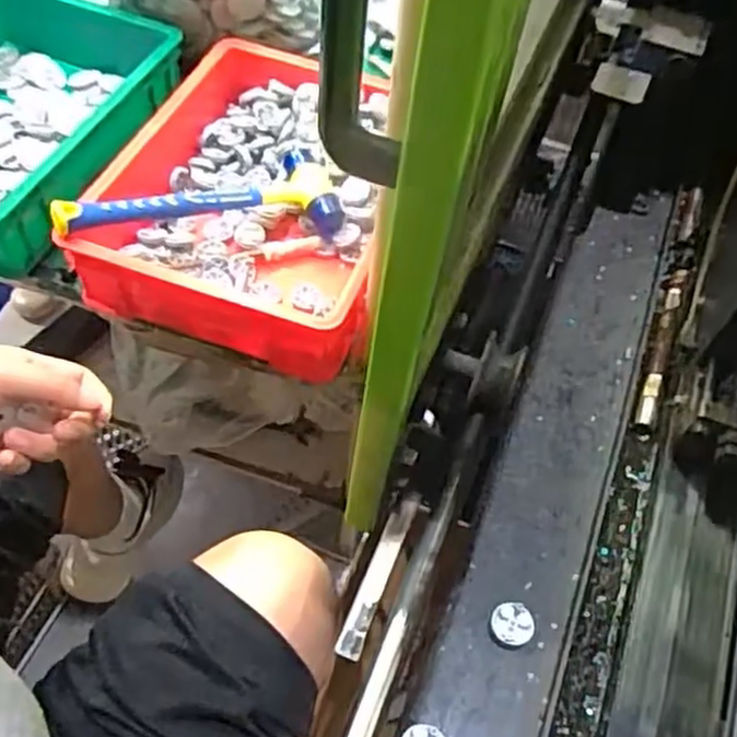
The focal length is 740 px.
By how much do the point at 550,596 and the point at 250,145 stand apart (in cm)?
55.6

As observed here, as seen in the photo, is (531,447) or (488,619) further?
(531,447)

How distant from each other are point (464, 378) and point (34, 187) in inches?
17.83

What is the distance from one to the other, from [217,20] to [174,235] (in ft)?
0.885

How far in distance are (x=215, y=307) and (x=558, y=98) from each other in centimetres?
55.2

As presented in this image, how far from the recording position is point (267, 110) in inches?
32.20

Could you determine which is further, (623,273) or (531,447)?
(623,273)

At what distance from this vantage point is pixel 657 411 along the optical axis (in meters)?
0.628

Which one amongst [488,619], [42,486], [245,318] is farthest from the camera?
[245,318]

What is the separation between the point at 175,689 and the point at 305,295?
0.394 meters

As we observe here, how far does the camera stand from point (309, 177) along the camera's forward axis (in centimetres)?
77.8

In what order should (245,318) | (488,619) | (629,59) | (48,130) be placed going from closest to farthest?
(488,619)
(245,318)
(629,59)
(48,130)

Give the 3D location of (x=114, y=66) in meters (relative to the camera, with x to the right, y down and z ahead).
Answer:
(-0.298, -0.351, 0.898)

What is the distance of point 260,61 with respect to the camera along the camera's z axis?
2.750ft

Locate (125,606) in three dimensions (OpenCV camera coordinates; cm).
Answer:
(-16.7, 16.3, 49.2)

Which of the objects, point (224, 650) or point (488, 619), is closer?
point (224, 650)

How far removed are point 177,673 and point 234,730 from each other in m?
0.051

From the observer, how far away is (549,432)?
625mm

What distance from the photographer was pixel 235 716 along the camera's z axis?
442mm

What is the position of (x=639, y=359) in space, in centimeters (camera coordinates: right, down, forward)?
(24.3, -0.7, 68.0)

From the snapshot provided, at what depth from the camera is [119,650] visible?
0.456 metres

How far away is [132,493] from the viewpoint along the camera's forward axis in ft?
3.035

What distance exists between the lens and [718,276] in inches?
26.71
